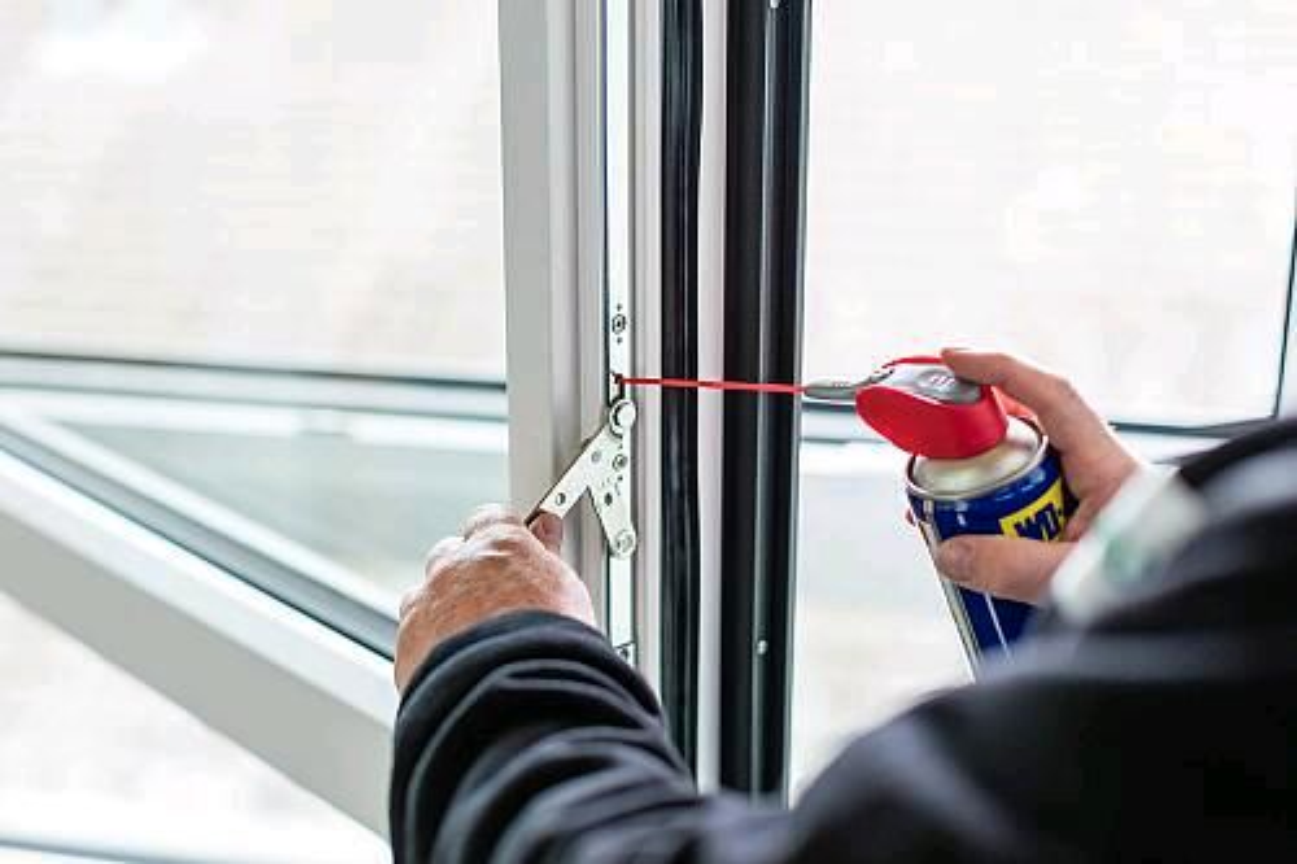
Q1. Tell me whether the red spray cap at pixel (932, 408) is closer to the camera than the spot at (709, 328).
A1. yes

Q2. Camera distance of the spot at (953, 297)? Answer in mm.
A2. approx. 1303 mm

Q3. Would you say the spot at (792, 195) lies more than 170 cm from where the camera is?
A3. no

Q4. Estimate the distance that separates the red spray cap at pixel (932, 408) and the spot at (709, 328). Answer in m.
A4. approx. 0.239 m

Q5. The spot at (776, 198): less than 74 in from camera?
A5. yes

